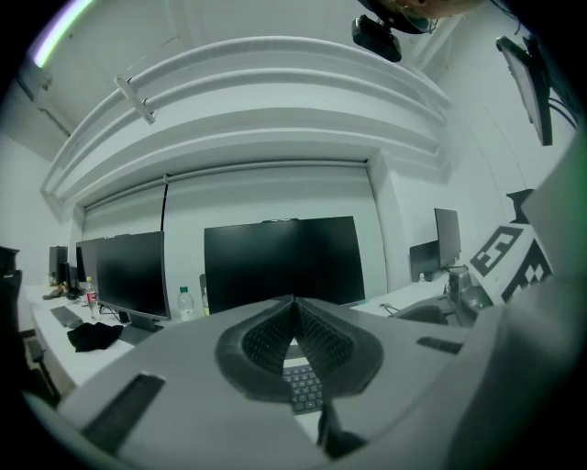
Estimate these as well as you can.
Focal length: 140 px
Input: From where the camera stands, is the spot at (227, 179) or the spot at (295, 237) closer?
(A) the spot at (227, 179) (B) the spot at (295, 237)
Output: (B) the spot at (295, 237)
Input: Is the spot at (345, 282) or is the spot at (181, 275) the farther one from the camera?
(A) the spot at (181, 275) (B) the spot at (345, 282)
Output: (A) the spot at (181, 275)
Input: Give me the depth of the spot at (312, 243).
(A) 106 centimeters (B) 69 centimeters (C) 163 centimeters (D) 45 centimeters
Output: (D) 45 centimeters
Input: What is the direct line distance between the spot at (302, 115) and the spot at (345, 282)?
(A) 58 centimeters (B) 17 centimeters (C) 31 centimeters (D) 107 centimeters
Output: (D) 107 centimeters
Input: Tell me the distance between the camera and the spot at (406, 275).
(A) 78 centimeters (B) 155 centimeters
Output: (A) 78 centimeters
Input: In the actual world, the spot at (406, 275) is how far from the spot at (312, 243)?
(A) 170 centimeters (B) 58 centimeters (C) 119 centimeters (D) 83 centimeters
Output: (D) 83 centimeters
Input: is the spot at (302, 115) further away than 50 centimeters from cam
(A) Yes (B) No
Output: (A) Yes
